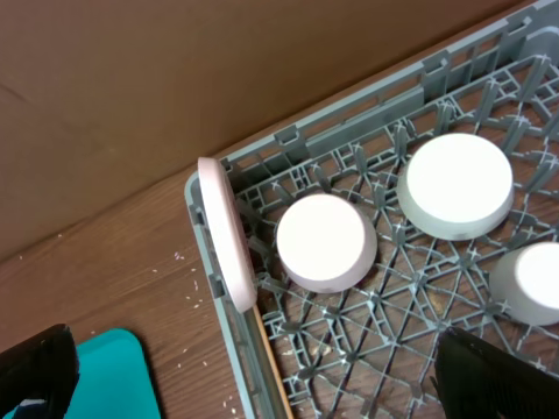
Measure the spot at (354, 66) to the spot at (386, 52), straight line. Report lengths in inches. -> 1.8 in
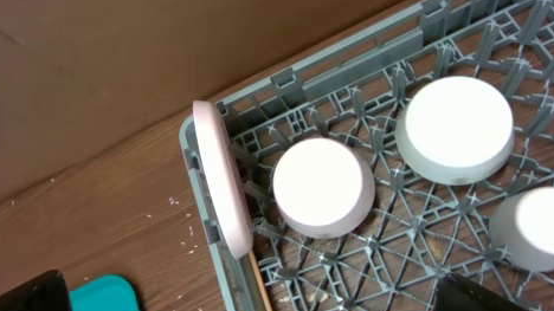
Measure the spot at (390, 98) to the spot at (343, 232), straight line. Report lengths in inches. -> 7.5 in
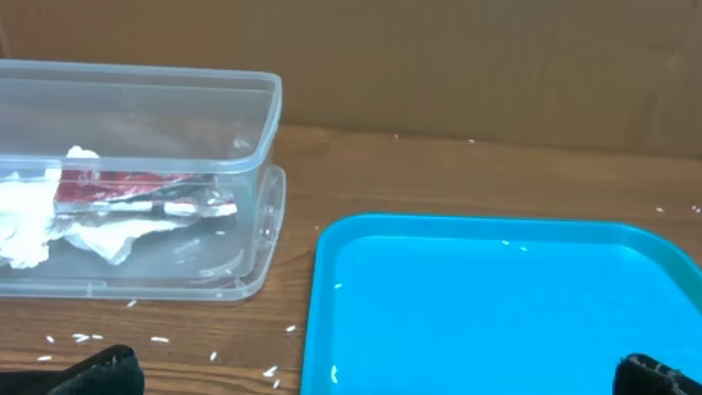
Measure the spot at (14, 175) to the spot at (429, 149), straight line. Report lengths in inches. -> 16.0 in
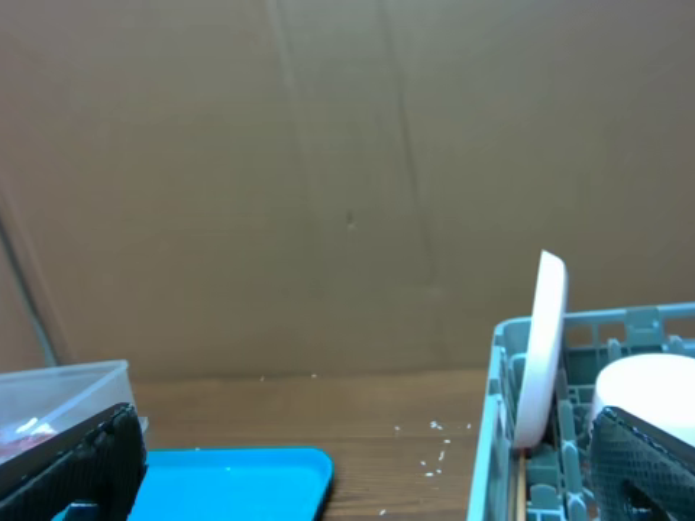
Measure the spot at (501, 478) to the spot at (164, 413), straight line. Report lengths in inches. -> 22.8 in
